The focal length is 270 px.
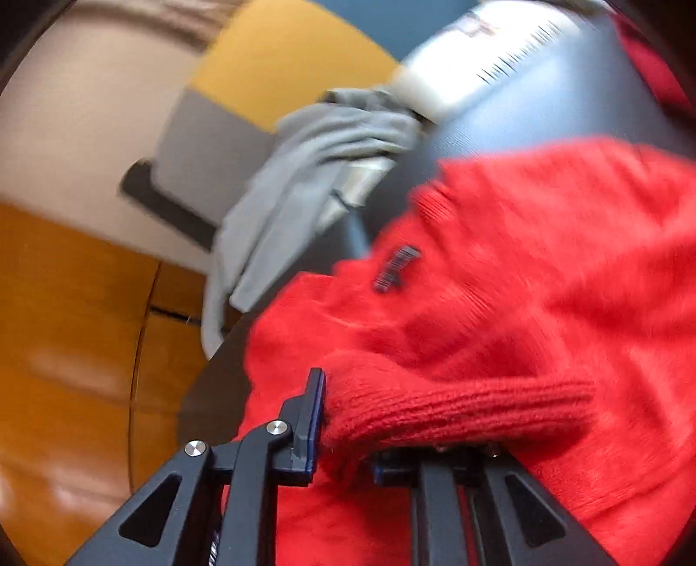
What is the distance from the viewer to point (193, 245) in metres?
1.176

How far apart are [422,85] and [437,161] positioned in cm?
36.3

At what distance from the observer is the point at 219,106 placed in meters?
0.523

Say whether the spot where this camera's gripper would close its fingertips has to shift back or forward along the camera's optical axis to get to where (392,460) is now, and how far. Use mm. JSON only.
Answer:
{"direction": "back", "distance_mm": 62}

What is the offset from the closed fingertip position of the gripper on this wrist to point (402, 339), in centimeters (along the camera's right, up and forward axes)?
(3.3, 1.5, 2.4)

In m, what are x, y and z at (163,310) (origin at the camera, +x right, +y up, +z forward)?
(-0.832, -0.036, 1.028)

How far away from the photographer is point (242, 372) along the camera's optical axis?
343 mm

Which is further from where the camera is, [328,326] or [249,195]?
[249,195]

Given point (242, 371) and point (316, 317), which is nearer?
point (316, 317)

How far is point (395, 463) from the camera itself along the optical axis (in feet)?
0.216

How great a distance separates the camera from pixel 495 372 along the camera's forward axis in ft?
0.343

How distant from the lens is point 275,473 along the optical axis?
0.063 m

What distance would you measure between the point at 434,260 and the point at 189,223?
0.995m

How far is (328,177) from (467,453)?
50.1cm

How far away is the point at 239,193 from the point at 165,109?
1.662 feet

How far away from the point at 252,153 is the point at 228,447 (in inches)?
30.80

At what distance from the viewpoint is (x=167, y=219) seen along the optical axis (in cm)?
84.3

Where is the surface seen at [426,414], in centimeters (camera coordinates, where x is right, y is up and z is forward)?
(2.2, -3.0, 6.4)

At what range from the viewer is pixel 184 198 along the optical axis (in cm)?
74.1

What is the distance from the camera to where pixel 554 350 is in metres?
0.082

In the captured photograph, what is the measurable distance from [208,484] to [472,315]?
12.9 cm

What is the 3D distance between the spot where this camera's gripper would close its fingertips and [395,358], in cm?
3.8

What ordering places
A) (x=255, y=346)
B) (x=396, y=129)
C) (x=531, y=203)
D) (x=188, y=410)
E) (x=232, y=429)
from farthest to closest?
(x=188, y=410) → (x=396, y=129) → (x=232, y=429) → (x=255, y=346) → (x=531, y=203)

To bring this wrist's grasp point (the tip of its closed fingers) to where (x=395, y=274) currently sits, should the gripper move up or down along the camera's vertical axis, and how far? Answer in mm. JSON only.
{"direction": "up", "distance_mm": 55}

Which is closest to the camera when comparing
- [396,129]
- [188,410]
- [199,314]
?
[396,129]

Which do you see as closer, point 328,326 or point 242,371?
point 328,326

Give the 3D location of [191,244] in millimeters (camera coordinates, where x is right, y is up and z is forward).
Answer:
(-768, 295, 1164)
